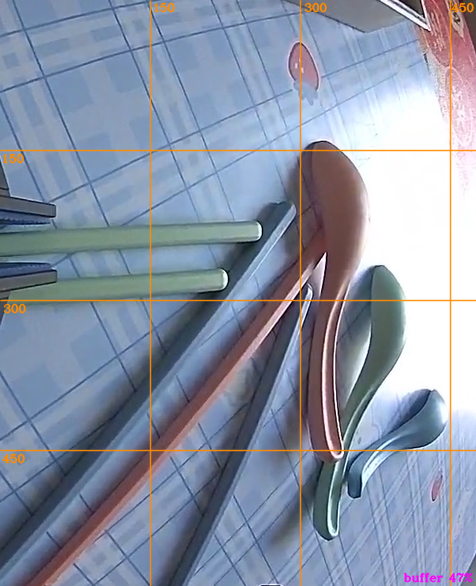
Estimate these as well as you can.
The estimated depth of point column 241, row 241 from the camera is 182 mm.
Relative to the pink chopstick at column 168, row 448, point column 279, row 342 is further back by 43 mm.
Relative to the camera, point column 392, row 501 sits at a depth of 310 mm.
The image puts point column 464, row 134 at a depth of 402 mm.
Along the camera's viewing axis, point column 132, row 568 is 154 mm out.
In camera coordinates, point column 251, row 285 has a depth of 189 mm.
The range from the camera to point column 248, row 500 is 196 mm.
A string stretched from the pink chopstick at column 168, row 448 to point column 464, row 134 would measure 392 mm.
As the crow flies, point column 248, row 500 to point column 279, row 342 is 70 mm.
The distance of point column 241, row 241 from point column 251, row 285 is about 18 mm.
